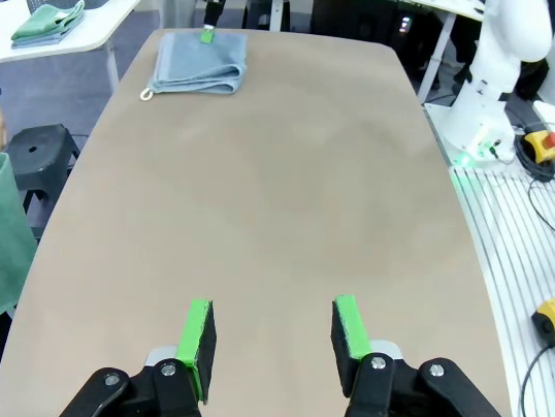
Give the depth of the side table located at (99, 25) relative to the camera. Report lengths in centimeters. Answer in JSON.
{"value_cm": 88.2}
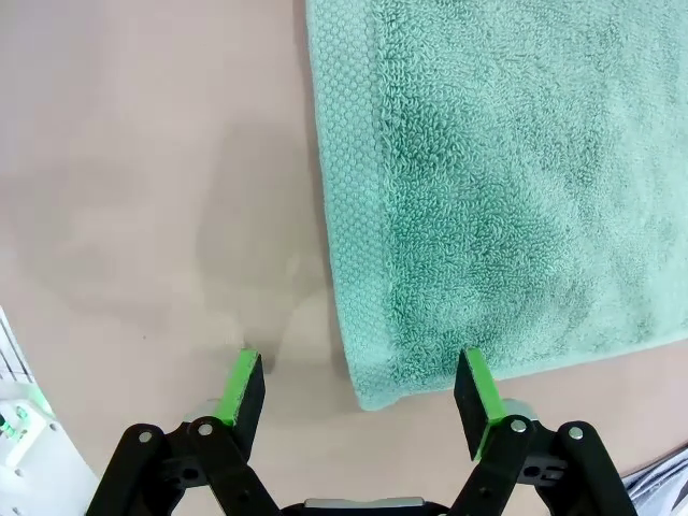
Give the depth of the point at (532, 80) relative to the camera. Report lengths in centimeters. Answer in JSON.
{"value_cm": 10.9}
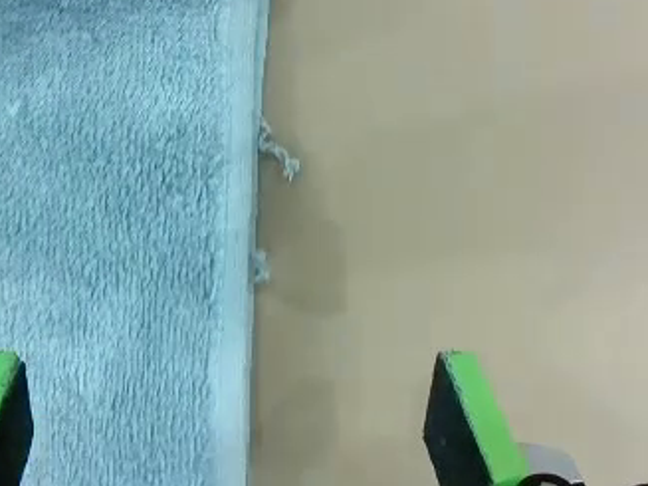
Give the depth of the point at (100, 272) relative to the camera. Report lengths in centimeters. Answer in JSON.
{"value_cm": 16.8}
